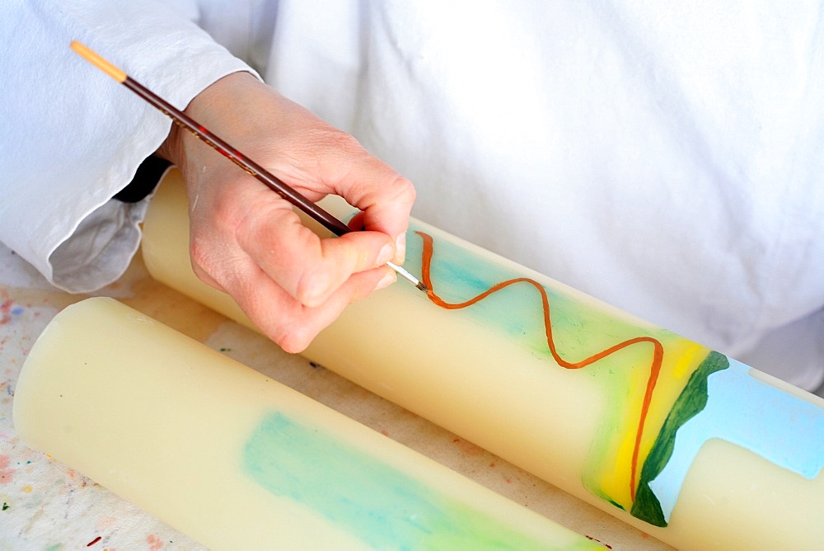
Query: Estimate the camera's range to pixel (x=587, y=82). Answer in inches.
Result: Maybe 20.8 in.
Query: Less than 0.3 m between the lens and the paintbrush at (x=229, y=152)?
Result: No
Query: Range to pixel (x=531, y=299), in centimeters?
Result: Approximately 51.5 cm.
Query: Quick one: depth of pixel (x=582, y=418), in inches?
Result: The camera is 19.1 in from pixel (x=582, y=418).
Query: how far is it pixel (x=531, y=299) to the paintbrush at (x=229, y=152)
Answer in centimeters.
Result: Just about 16.3 cm.
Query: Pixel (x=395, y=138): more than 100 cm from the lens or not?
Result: No
